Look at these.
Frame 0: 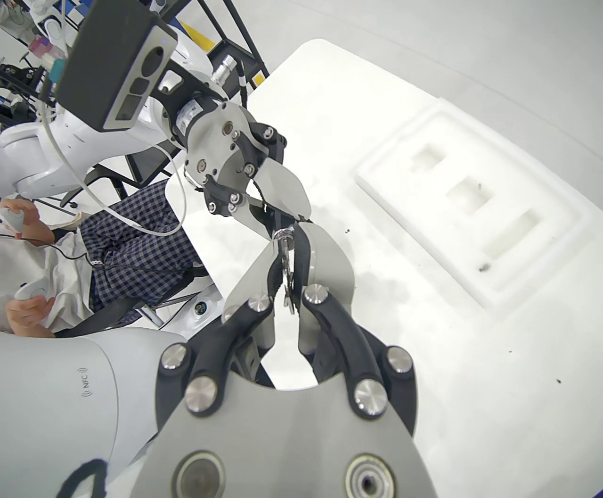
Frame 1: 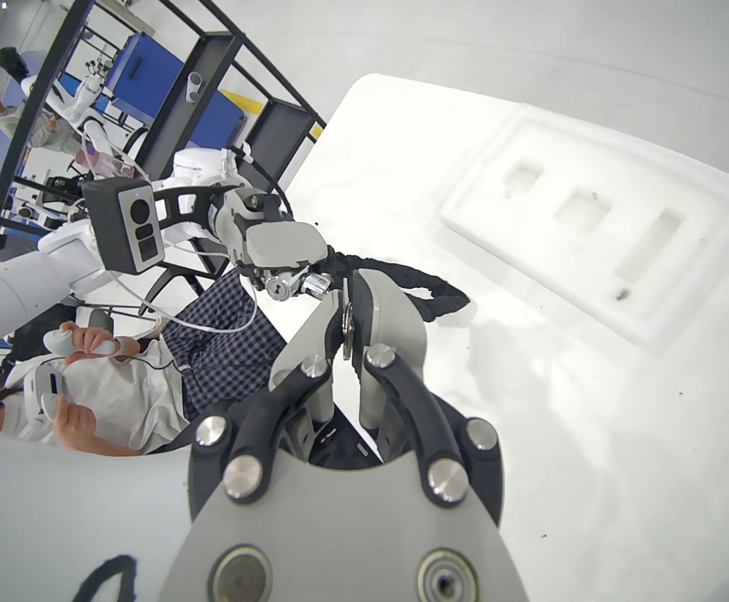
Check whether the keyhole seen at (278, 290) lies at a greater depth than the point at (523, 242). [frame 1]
no
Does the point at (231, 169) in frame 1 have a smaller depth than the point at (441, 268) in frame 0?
yes
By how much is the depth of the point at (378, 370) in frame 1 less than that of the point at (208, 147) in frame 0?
4.3 in
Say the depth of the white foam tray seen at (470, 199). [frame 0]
13.7 in
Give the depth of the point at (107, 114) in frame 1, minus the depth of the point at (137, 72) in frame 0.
116.8 in
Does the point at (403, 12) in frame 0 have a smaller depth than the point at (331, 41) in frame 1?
yes
